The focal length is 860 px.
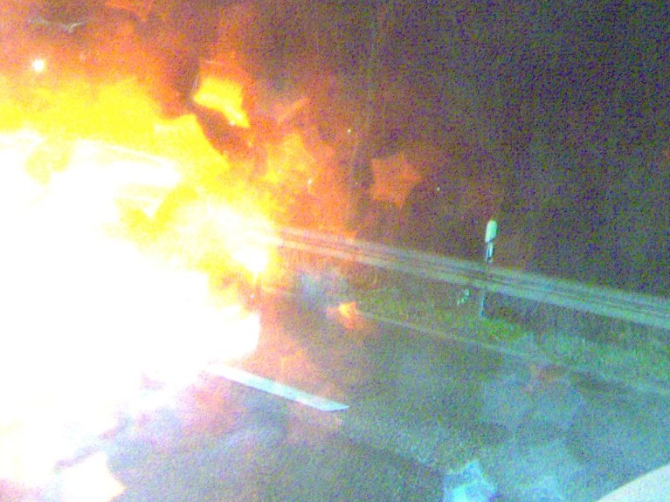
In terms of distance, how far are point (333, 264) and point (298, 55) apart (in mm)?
6395

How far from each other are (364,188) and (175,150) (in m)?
5.04

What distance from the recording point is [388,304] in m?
10.6

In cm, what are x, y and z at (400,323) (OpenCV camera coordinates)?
(76, 80, 1005)

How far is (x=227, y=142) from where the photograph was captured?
78.0 feet

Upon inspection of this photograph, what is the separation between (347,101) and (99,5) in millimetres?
30617

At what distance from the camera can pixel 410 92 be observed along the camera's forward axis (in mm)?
17803

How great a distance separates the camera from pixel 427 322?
10004mm

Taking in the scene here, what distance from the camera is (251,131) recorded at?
22.1m

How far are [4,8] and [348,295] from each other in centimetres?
2928

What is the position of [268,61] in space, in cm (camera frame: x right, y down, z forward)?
(-128, -364, 1772)

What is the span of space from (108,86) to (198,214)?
779 inches

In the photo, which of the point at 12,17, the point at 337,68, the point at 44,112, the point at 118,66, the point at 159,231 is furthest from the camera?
the point at 12,17

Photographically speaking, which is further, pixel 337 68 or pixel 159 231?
pixel 337 68

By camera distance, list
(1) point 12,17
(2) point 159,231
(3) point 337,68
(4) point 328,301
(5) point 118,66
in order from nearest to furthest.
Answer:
1. (2) point 159,231
2. (4) point 328,301
3. (3) point 337,68
4. (5) point 118,66
5. (1) point 12,17

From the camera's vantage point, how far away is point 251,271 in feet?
17.4

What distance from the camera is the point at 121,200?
5.18 meters

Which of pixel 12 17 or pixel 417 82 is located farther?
pixel 12 17

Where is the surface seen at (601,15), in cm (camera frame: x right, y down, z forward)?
(396, -343, 1238)

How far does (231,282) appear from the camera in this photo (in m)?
5.24

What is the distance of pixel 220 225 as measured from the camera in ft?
17.1

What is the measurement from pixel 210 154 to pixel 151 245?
46.3 ft

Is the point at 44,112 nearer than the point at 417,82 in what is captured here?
No
